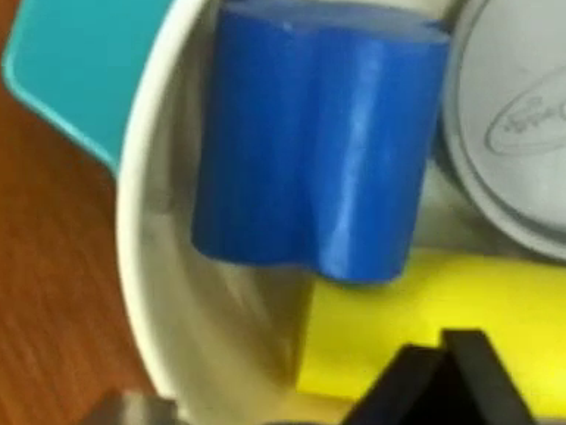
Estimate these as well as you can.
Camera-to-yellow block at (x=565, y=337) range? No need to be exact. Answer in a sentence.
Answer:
Its depth is about 0.19 m.
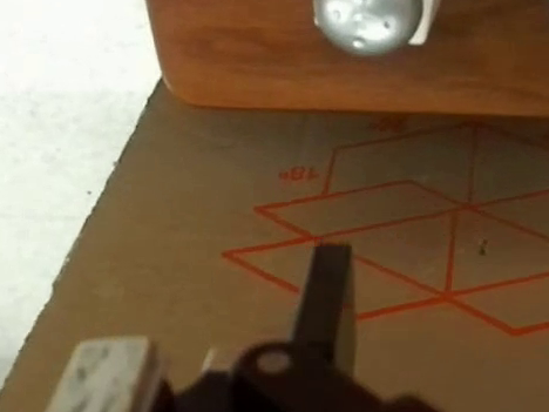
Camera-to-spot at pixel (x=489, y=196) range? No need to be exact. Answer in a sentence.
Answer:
Its depth is about 0.30 m.
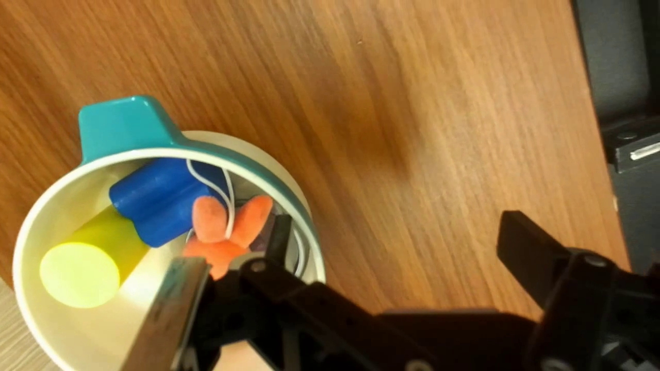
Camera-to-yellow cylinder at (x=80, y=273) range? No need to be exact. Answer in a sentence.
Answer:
Its depth is about 0.15 m.
